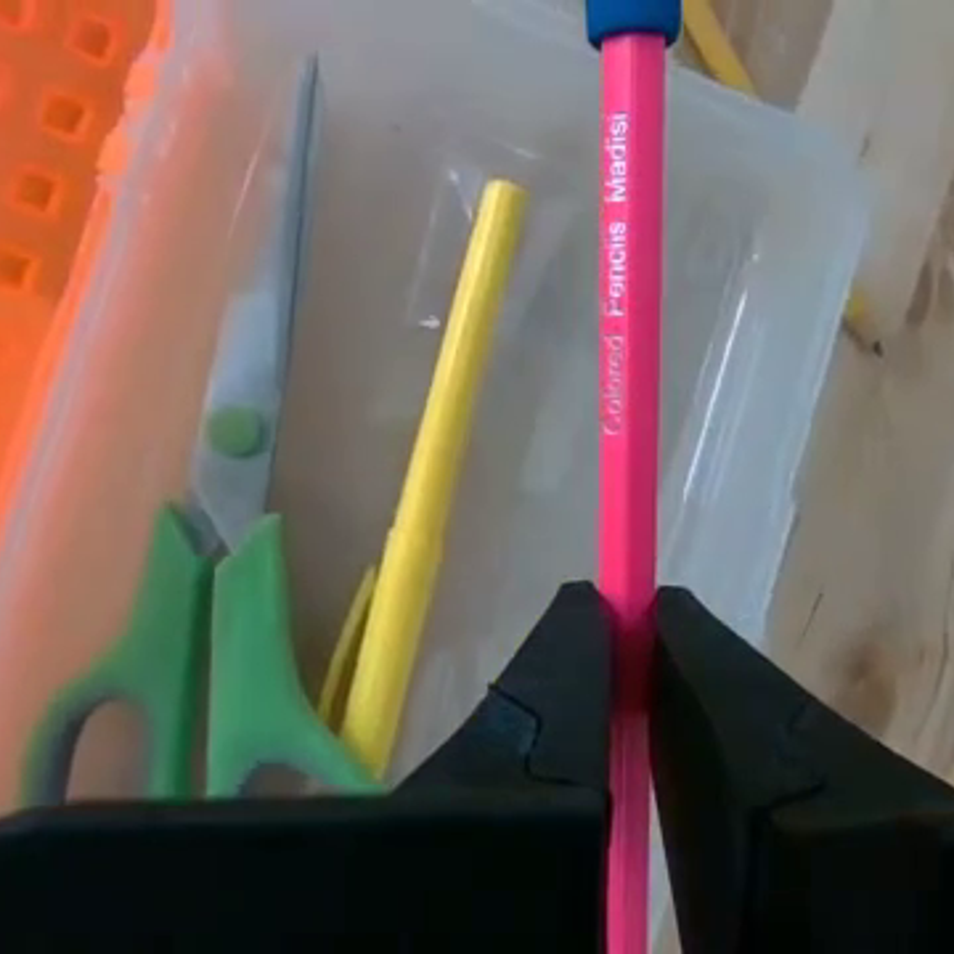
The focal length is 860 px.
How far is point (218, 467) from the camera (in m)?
0.171
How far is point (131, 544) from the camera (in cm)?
17.0
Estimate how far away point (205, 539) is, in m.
0.171
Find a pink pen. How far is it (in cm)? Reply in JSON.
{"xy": [624, 117], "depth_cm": 9.2}
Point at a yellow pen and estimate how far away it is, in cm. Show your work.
Location: (412, 557)
Opposite edges: (360, 757), (506, 184)
Apparent size = √((506 - 360)² + (757 - 184)²) = 591 px
Actual size ≈ 12.3 cm
Distance = focal length · actual size / apparent size = 860 · 12.3 / 591 = 17.9 cm
